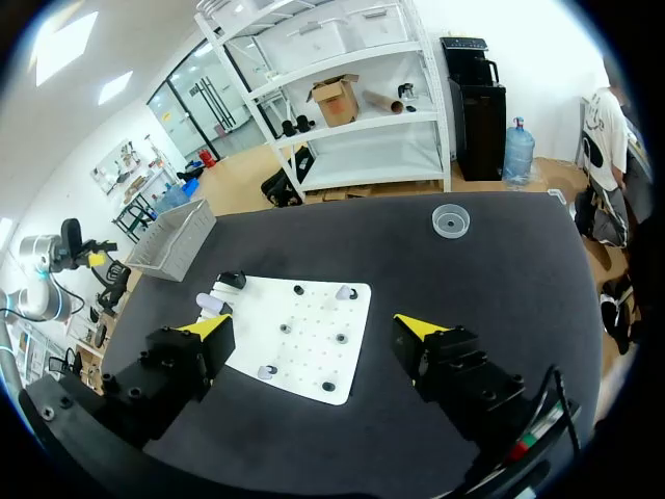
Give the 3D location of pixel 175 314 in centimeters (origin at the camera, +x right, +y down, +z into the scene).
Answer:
(-32.5, 16.2, 39.9)

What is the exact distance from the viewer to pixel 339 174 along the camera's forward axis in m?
1.625

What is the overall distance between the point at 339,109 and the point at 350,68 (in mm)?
521

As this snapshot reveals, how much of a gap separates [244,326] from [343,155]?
174.8 centimetres

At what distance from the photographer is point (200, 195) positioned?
3051 mm

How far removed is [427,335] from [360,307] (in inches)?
7.34

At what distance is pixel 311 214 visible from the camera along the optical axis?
17.18 inches

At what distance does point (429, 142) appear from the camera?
1466 millimetres

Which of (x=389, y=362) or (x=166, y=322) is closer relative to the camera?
(x=389, y=362)

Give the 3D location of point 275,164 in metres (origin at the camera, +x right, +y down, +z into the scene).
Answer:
(-0.546, -0.972, 2.595)

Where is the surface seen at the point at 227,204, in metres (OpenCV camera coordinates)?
(-1.092, -0.452, 2.412)

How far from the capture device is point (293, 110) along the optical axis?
5.236 feet

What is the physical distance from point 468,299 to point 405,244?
12.4 centimetres

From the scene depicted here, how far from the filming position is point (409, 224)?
0.329 m

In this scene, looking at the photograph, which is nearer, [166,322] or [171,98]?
[166,322]

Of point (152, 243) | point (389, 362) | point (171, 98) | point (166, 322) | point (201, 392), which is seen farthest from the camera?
point (171, 98)

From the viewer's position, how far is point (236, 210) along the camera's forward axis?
7.220ft

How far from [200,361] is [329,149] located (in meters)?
2.044

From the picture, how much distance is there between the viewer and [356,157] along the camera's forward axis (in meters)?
1.680

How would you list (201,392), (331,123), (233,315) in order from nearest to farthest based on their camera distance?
1. (201,392)
2. (233,315)
3. (331,123)

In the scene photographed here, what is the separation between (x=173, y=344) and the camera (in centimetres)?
6.2

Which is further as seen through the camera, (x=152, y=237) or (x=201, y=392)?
(x=152, y=237)

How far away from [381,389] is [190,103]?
4.534 meters
